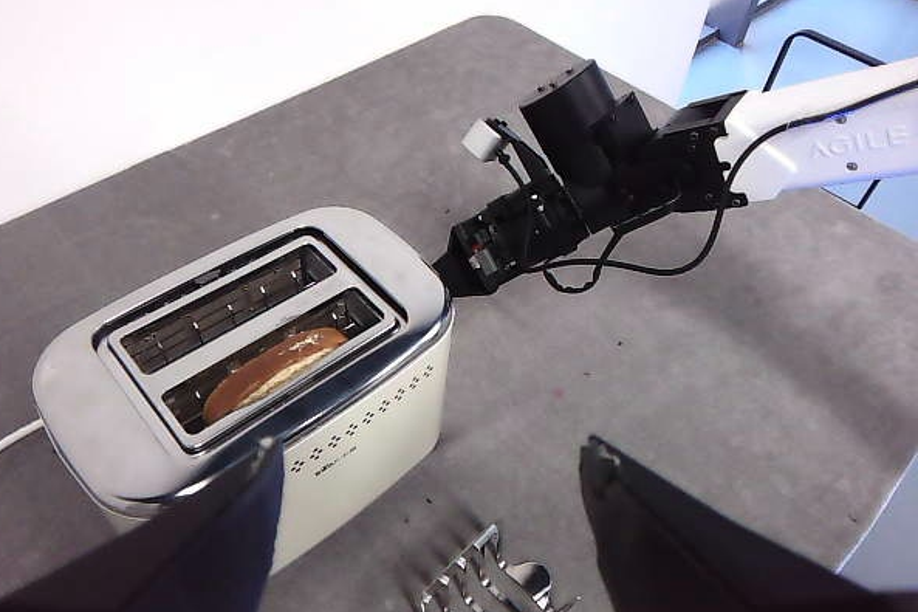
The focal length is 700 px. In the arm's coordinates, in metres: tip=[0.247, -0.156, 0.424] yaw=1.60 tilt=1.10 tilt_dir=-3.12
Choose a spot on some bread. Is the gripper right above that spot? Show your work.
Bread: at (284, 361)
Where the gripper would land: below the image
Offset right in the image ≈ -0.087 m
Offset up in the image ≈ 0.199 m
Image right, in the arm's axes = (cos(yaw), sin(yaw)) = (cos(1.60), sin(1.60)) = (-0.029, 1.000)
Image up, in the arm's axes = (-sin(yaw), cos(yaw)) = (-1.000, -0.029)
Move = offset right × image right + offset up × image up = -0.087 × (-0.029, 1.000) + 0.199 × (-1.000, -0.029) = (-0.196, -0.093) m
Goal = tip + move = (0.247, -0.156) + (-0.196, -0.093) = (0.051, -0.249) m
Length of the move = √((-0.196)² + (-0.093)²) = 0.217 m
Lined up (within 0.02 m)? 0.217 ≥ 0.02, so no
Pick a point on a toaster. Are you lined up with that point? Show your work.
Toaster: at (124, 380)
Where the gripper would land: below the image
Offset right in the image ≈ -0.179 m
Offset up in the image ≈ 0.185 m
Image right, in the arm's axes = (cos(yaw), sin(yaw)) = (cos(1.60), sin(1.60)) = (-0.029, 1.000)
Image up, in the arm's axes = (-sin(yaw), cos(yaw)) = (-1.000, -0.029)
Move = offset right × image right + offset up × image up = -0.179 × (-0.029, 1.000) + 0.185 × (-1.000, -0.029) = (-0.180, -0.184) m
Goal = tip + move = (0.247, -0.156) + (-0.180, -0.184) = (0.067, -0.340) m
Length of the move = √((-0.180)² + (-0.184)²) = 0.257 m
Lined up (within 0.02 m)? 0.257 ≥ 0.02, so no
